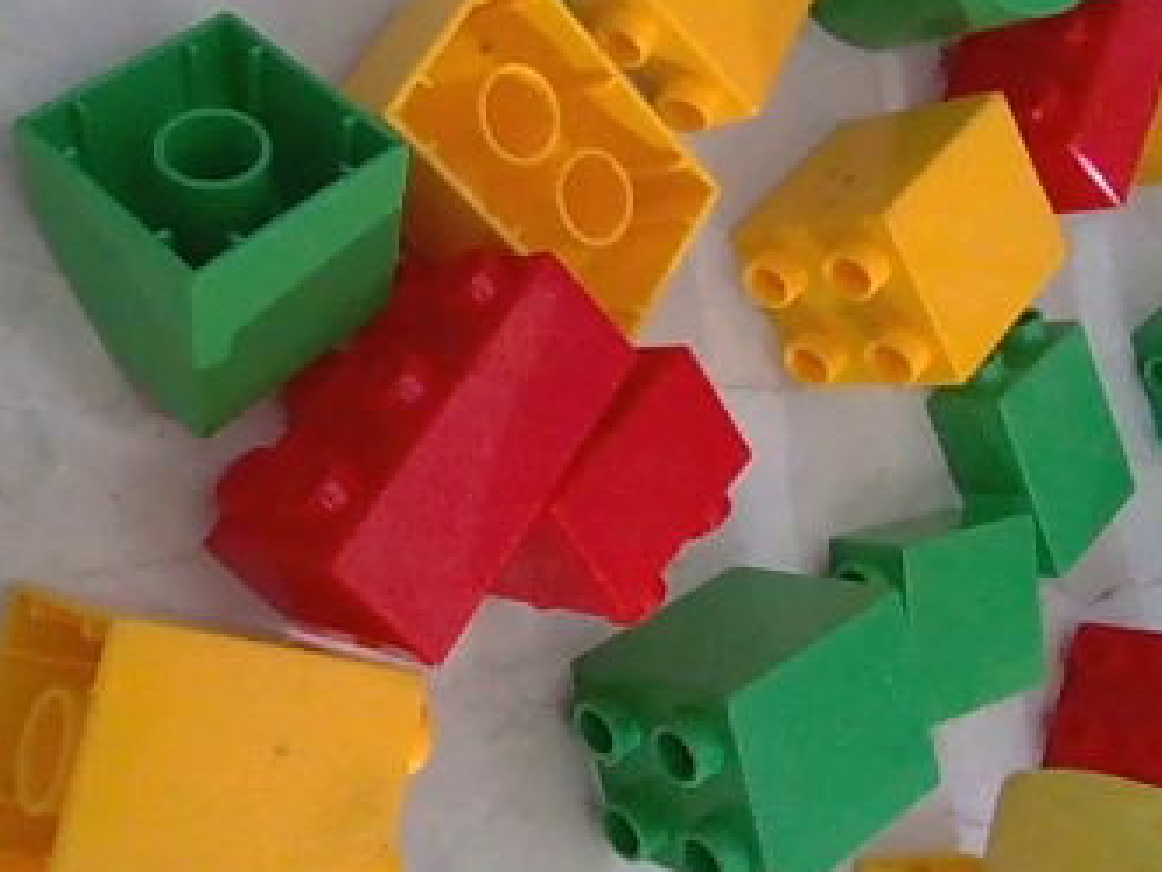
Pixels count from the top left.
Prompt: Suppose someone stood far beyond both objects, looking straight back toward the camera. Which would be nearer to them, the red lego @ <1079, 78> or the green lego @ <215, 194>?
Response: The red lego

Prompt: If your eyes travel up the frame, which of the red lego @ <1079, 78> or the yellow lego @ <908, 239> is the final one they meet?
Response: The red lego

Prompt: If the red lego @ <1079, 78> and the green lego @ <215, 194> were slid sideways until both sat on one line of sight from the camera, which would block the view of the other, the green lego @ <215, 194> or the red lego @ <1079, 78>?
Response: The green lego

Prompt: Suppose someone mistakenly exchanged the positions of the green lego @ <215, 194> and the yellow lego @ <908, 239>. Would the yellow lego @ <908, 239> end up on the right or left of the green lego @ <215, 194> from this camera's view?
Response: Left

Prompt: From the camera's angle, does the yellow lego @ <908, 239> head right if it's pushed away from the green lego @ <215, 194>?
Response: Yes

